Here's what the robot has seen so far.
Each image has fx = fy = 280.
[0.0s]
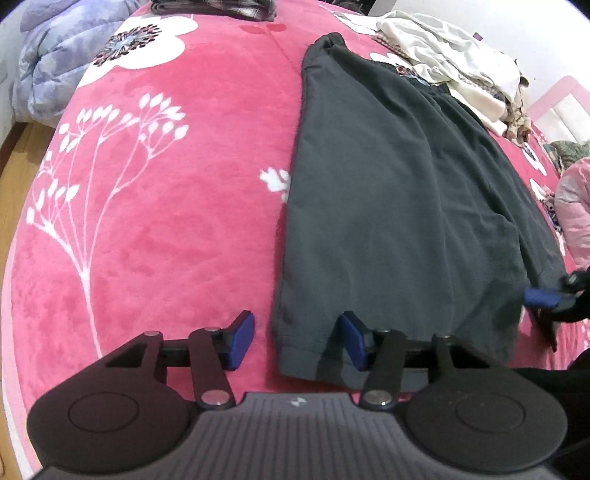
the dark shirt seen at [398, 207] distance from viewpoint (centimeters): 24
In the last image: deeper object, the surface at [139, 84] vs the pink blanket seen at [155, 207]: surface at [139, 84]
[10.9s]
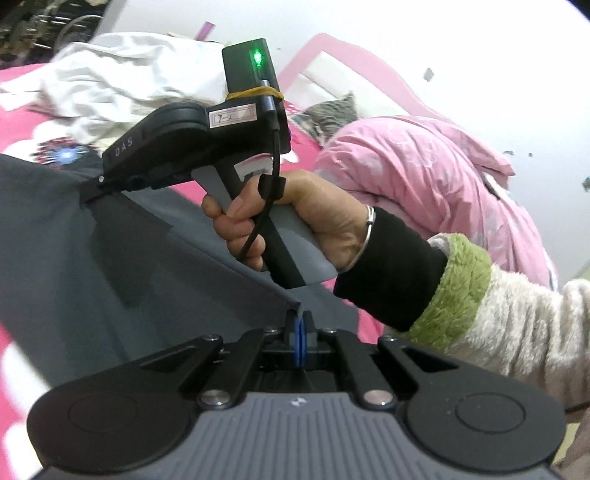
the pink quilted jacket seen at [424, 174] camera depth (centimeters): 51
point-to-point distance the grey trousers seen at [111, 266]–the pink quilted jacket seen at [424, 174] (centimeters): 56
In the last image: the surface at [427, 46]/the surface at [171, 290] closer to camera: surface at [171, 290]
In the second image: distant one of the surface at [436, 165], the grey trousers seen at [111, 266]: surface at [436, 165]
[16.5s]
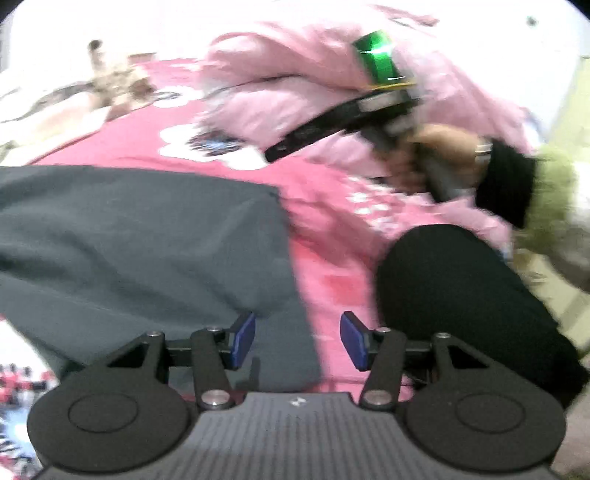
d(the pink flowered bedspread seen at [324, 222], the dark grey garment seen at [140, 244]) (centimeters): 16
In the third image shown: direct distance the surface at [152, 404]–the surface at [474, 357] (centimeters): 10
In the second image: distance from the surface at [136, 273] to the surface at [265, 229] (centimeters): 16
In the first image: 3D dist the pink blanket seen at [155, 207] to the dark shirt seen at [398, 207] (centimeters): 20
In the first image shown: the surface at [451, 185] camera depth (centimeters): 29
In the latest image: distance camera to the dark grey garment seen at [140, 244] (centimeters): 18
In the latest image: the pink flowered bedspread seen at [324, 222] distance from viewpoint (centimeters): 25
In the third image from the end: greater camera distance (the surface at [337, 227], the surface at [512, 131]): surface at [512, 131]
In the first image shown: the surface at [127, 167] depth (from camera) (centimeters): 18
